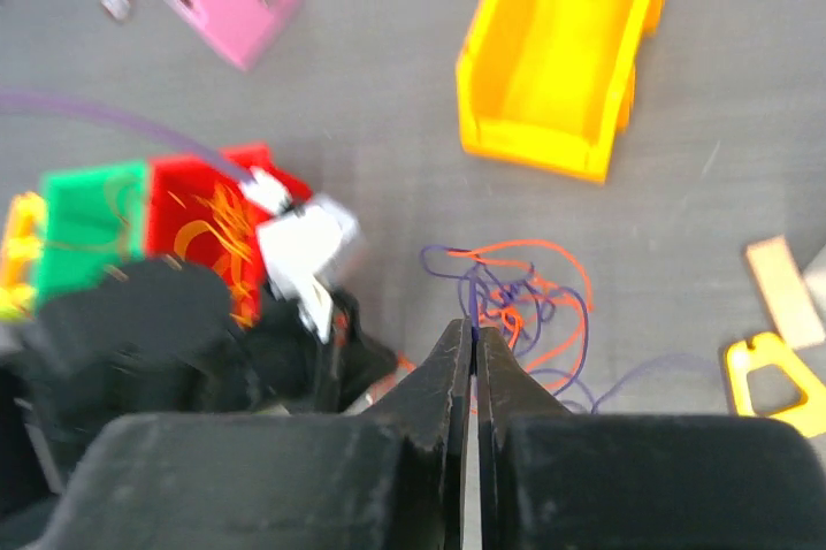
[INFO] real length of the wooden block seen at (787,298): 77 mm
[INFO] required jaw opening for the wooden block seen at (787,298): 28 mm
